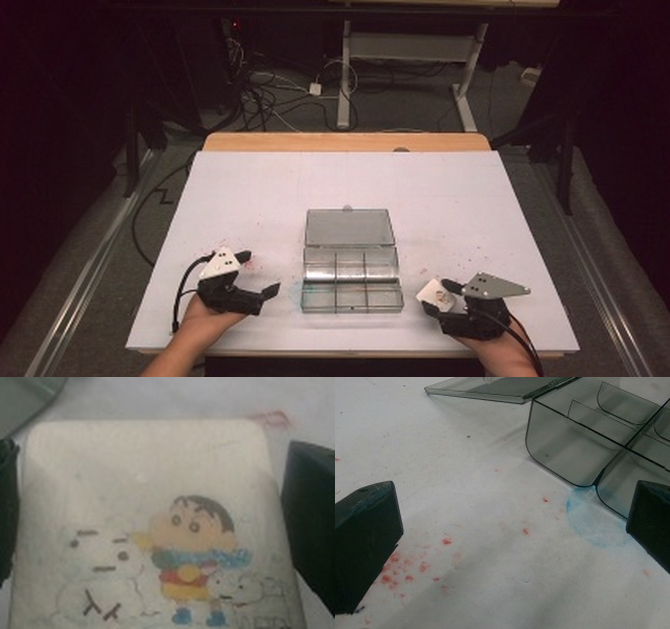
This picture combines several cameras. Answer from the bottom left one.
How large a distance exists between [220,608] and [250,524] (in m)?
0.017

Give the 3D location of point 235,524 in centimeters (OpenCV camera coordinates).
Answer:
(1.2, 0.4, 8.9)

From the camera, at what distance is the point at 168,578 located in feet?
0.276

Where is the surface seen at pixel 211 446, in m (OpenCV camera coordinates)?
(0.009, -0.011, 0.095)

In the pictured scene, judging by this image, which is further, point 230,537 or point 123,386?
point 123,386

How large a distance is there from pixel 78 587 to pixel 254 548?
1.27 inches

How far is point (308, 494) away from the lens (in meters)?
0.089

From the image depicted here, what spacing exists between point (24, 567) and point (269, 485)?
0.049m

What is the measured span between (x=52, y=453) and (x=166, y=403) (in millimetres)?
75

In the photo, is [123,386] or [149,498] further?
[123,386]

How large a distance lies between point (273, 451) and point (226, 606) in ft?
0.259

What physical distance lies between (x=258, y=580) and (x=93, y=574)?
0.095ft

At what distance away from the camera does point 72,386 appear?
0.162m

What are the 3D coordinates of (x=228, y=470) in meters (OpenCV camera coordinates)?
(0.012, -0.006, 0.094)

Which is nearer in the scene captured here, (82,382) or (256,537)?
(256,537)

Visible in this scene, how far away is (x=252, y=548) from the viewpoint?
88mm

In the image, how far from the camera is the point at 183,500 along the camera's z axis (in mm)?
90

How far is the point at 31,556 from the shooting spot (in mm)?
84

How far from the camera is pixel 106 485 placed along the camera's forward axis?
0.090 metres

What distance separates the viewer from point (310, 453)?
0.295 feet

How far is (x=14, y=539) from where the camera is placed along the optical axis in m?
0.087
